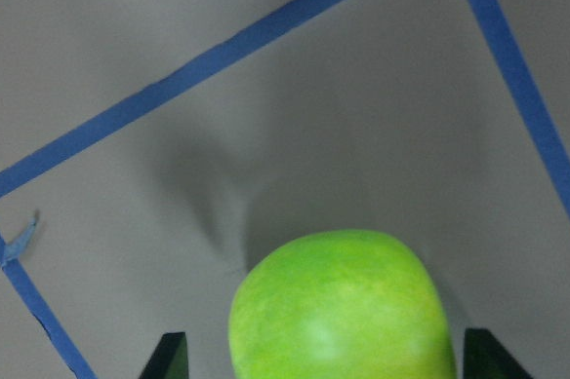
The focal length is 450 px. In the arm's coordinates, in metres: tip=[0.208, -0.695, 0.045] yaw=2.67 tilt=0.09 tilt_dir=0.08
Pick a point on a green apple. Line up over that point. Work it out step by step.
Green apple: at (338, 322)
Spot straight below the gripper: (322, 340)
Error right in the picture ≈ 0.005 m
Error up in the picture ≈ 0.012 m
Picture right, in the arm's axes = (cos(yaw), sin(yaw)) = (cos(2.67), sin(2.67)) = (-0.891, 0.454)
Picture up, in the arm's axes = (-sin(yaw), cos(yaw)) = (-0.454, -0.891)
Move = error right × picture right + error up × picture up = 0.005 × (-0.891, 0.454) + 0.012 × (-0.454, -0.891) = (-0.010, -0.008) m
Target = tip + move = (0.208, -0.695) + (-0.010, -0.008) = (0.198, -0.703) m
Distance to move = √((-0.010)² + (-0.008)²) = 0.013 m
Lined up already (within 0.02 m)? 0.013 < 0.02, so yes
